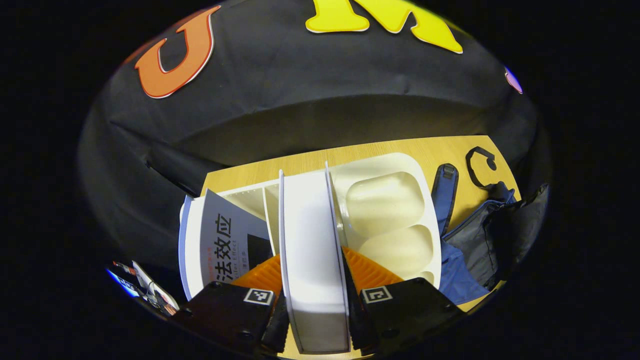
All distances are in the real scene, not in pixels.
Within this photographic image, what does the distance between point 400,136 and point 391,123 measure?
0.069m

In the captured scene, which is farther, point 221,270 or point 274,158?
point 274,158

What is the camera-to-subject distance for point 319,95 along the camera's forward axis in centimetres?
27.0

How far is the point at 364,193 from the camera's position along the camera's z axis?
6.56 inches

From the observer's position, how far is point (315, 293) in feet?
0.262

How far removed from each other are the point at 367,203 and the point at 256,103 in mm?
298

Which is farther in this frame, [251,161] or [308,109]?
[251,161]

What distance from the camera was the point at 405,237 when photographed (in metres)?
0.148

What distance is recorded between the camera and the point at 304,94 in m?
0.266

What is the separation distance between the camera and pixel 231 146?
369 mm

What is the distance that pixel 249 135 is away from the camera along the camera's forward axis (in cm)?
34.3

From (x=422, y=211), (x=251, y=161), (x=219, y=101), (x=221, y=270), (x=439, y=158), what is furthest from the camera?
(x=251, y=161)

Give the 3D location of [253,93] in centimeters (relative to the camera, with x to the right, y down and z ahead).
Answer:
(-13.0, -20.1, 25.0)

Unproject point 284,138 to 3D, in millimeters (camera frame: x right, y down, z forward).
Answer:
(-84, -123, 368)

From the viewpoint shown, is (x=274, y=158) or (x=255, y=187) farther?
(x=274, y=158)

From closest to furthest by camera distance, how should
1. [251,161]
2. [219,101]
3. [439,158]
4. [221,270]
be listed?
[221,270] → [219,101] → [439,158] → [251,161]

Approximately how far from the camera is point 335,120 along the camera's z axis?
327mm

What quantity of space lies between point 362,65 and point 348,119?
0.147 metres

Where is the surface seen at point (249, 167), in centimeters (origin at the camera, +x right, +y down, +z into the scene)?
(-20.2, -4.8, 42.4)

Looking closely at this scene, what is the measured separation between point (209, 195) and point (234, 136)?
0.300 m

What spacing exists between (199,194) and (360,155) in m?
0.707

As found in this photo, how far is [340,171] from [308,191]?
0.050 m

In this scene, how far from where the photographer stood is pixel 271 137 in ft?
1.187
